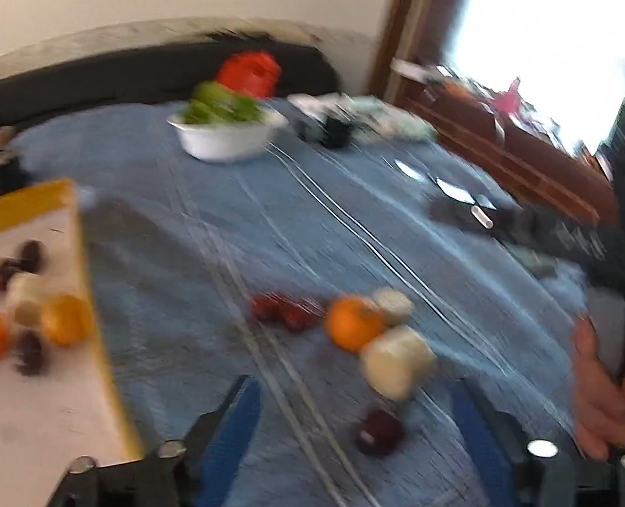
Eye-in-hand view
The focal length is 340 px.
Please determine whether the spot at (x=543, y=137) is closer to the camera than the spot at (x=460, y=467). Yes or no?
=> No
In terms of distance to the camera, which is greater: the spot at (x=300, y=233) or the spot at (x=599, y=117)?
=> That would be the spot at (x=599, y=117).
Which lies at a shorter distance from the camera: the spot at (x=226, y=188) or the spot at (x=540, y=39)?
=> The spot at (x=226, y=188) is nearer the lens.
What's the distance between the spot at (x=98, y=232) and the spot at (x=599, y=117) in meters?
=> About 1.617 meters, straight-line.
